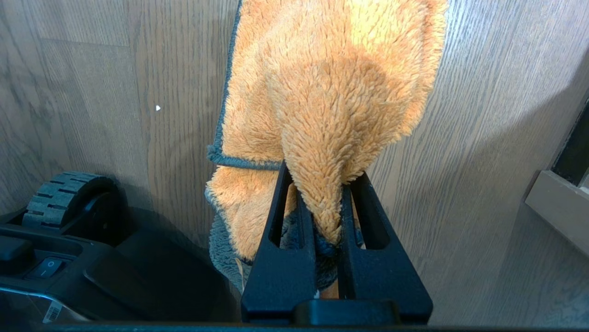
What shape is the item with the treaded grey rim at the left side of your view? Round, like a wheel
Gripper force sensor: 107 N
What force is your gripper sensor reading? My gripper force sensor reads 107 N.
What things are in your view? I can see a fluffy cloth, my black gripper fingers, a black object with a wheel, a pale strip and a wood-look floor.
What is the direct line distance between the spot at pixel (23, 248) and the pale baseboard-like strip at pixel (557, 209) (metres)? No need to be exact. 0.65 m
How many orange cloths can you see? One
What's the camera's distance to the spot at pixel (522, 272) (metres)? No need to be exact. 0.53 m
